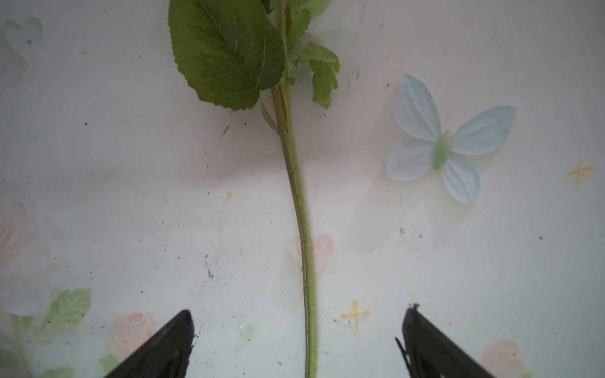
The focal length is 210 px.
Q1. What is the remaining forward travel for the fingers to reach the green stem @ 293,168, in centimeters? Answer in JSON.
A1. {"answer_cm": 11.1}

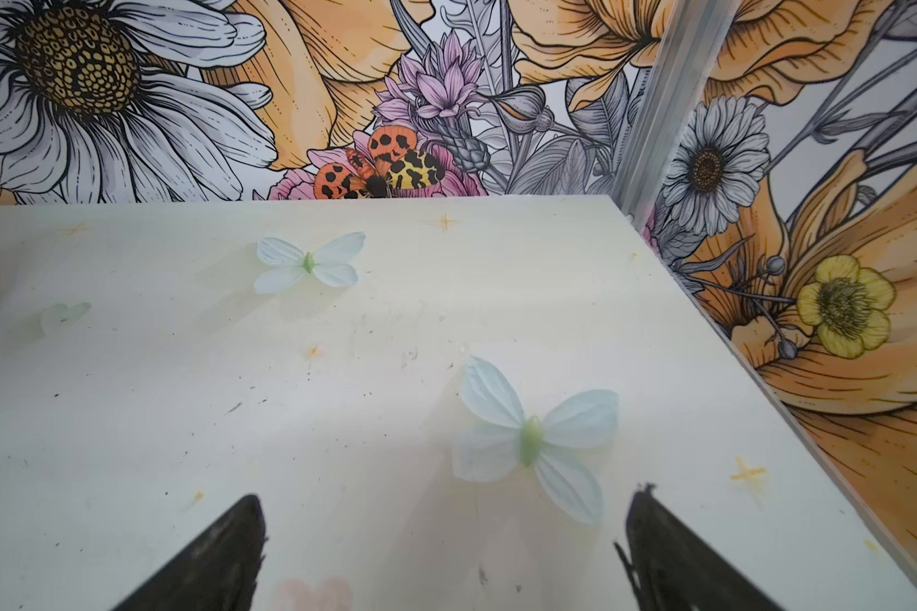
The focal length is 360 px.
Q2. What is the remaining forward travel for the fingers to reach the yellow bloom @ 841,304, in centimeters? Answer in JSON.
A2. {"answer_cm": 16.6}

